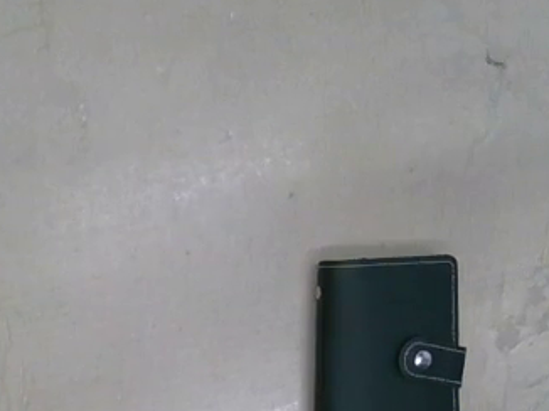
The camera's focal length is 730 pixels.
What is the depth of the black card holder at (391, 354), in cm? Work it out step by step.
Real span ≈ 7.8 cm
Opposite edges: (317, 361), (463, 361)
Span in the image = 463 − 317 = 146 px
Depth = focal length × real span ÷ span in the image = 730 × 7.8 ÷ 146 = 39.0 cm
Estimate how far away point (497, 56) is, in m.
0.39
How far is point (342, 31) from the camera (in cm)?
36.9
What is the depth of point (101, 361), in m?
0.35
